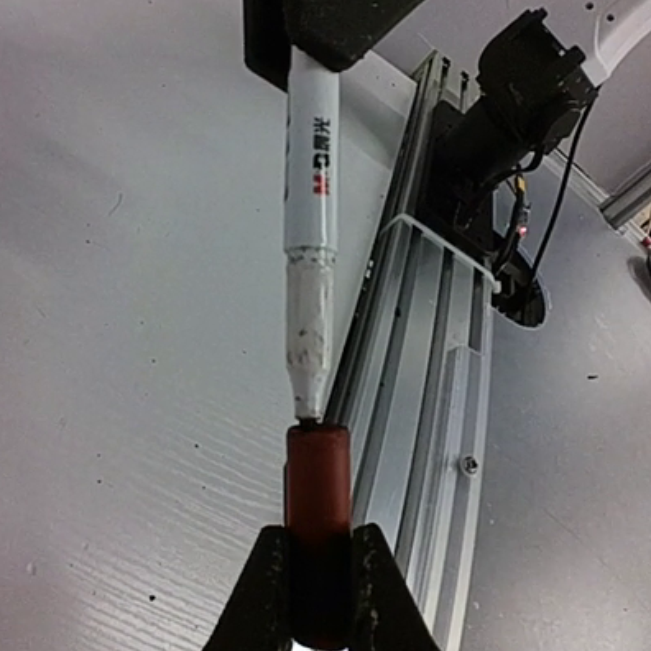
The white marker near <313, 129> is how far from the camera?

Approximately 100 mm.

How long is the white marker near <313, 129> physically?

Approximately 65 mm.

